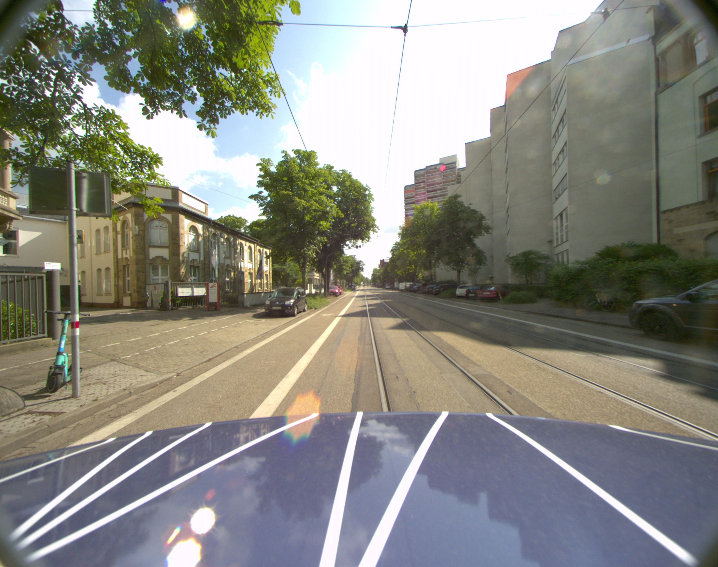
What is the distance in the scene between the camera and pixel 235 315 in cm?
1449

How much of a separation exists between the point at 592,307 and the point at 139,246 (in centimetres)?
2853

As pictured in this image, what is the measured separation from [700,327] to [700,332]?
15 centimetres

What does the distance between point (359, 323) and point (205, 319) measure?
331 inches

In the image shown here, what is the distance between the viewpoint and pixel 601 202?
20334mm

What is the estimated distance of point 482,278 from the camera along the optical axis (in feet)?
139

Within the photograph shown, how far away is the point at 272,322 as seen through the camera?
490 inches

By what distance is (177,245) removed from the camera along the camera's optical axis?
1991 centimetres

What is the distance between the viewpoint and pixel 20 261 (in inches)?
937

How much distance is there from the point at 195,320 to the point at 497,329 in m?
13.9

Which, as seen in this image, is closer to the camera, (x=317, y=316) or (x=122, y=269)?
(x=317, y=316)

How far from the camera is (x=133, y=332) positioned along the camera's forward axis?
9579mm

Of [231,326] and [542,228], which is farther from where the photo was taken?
[542,228]

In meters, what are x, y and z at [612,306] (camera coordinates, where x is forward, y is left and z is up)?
(11.45, -11.46, -0.93)

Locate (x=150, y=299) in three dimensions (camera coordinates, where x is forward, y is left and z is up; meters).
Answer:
(17.42, 14.50, -0.89)

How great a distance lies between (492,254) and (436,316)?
3481 centimetres

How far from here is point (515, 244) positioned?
29.2 m

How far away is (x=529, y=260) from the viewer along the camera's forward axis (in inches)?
994

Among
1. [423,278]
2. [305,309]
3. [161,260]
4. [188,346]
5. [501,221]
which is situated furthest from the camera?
[423,278]

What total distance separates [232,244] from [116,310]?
12.3 meters

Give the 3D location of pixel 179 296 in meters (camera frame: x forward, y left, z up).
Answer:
(16.86, 12.10, -0.71)

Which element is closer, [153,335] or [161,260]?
[153,335]

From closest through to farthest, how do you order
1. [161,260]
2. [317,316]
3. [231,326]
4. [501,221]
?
[231,326], [317,316], [161,260], [501,221]
